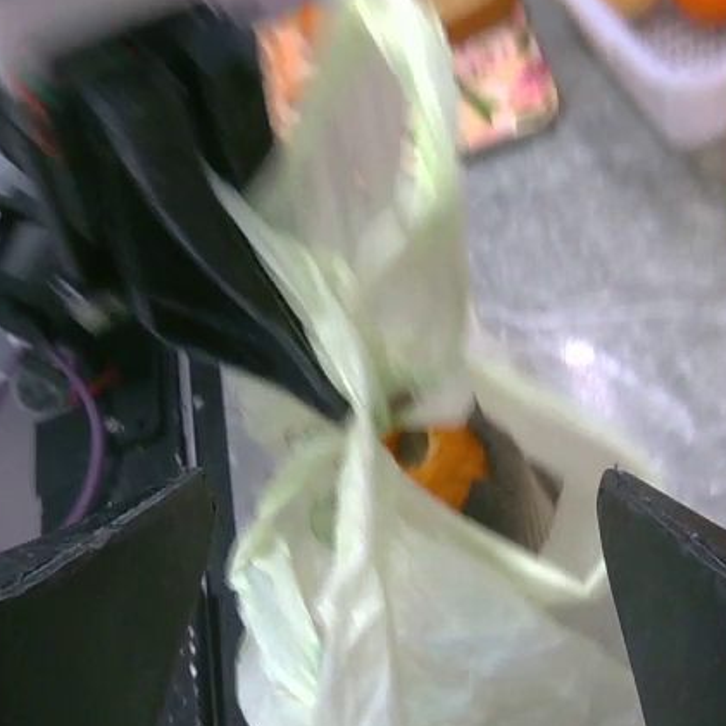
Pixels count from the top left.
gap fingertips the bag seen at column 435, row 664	97 millimetres.
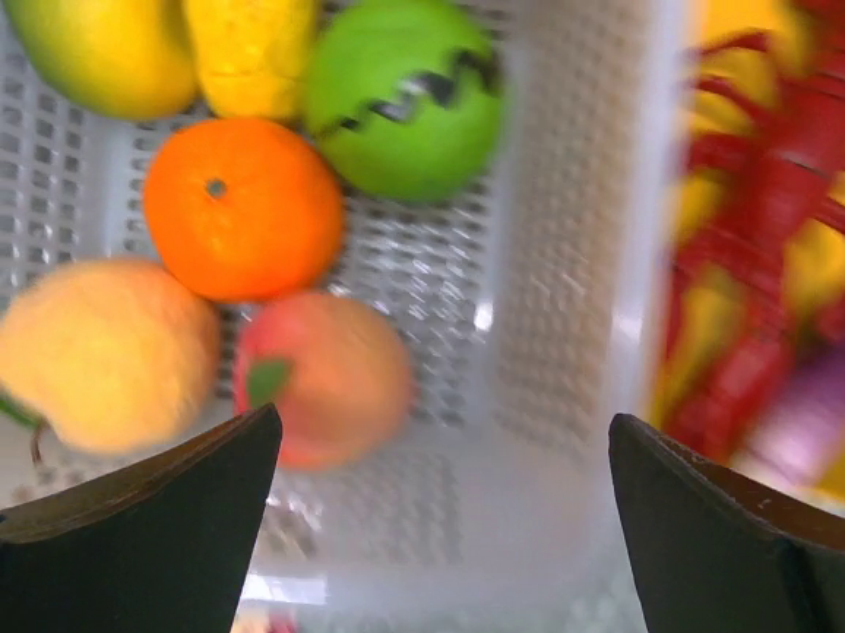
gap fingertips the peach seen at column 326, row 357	77 millimetres.
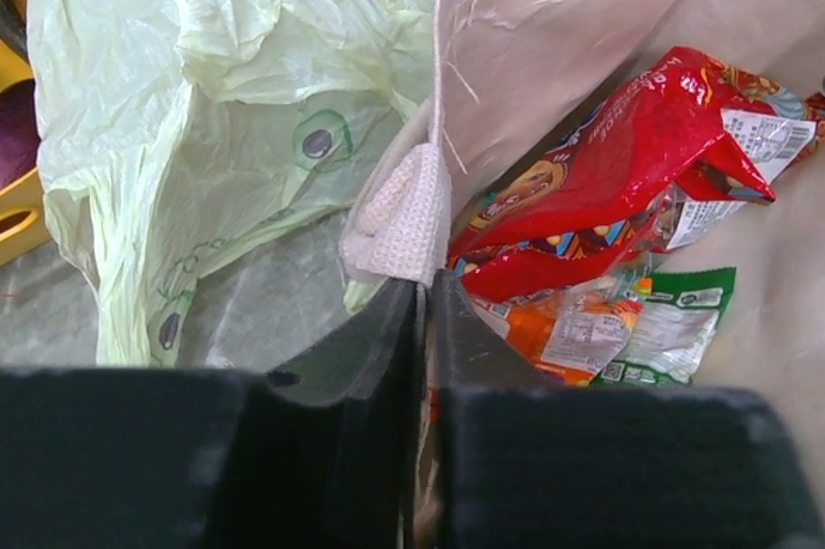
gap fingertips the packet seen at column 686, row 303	271 millimetres.
